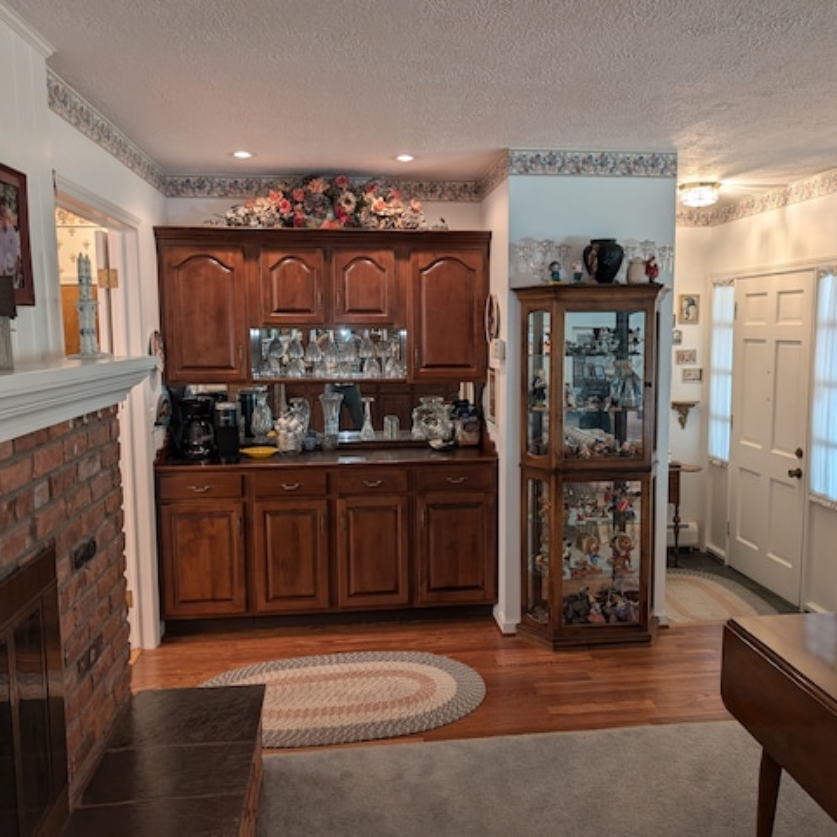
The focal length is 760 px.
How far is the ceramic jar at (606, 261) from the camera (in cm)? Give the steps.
Endpoints: (603, 238), (603, 283)
Physical span ≈ 22.8 cm
Apparent span = 283 - 238 = 45 px
Distance = focal length · physical span / apparent span = 760 · 22.8 / 45 = 385.1 cm
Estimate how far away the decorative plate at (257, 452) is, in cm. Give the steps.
Endpoints: (240, 452), (277, 452)
Physical span ≈ 21.1 cm
Apparent span = 277 - 240 = 37 px
Distance = focal length · physical span / apparent span = 760 · 21.1 / 37 = 433.4 cm
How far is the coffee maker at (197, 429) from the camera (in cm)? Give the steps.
Endpoints: (195, 396), (198, 461)
Physical span ≈ 36.7 cm
Apparent span = √((198 - 195)² + (461 - 396)²) = 65 px
Distance = focal length · physical span / apparent span = 760 · 36.7 / 65 = 429.1 cm
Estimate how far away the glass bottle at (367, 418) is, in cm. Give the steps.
Endpoints: (368, 398), (368, 440)
Physical span ≈ 25.9 cm
Apparent span = 440 - 398 = 42 px
Distance = focal length · physical span / apparent span = 760 · 25.9 / 42 = 468.7 cm
